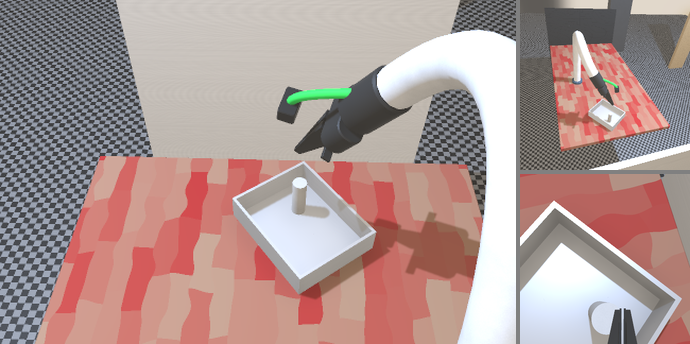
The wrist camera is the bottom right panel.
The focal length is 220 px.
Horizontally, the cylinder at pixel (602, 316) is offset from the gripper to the left.
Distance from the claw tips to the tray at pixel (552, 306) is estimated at 16.2 cm.
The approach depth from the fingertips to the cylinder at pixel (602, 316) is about 6.1 cm.
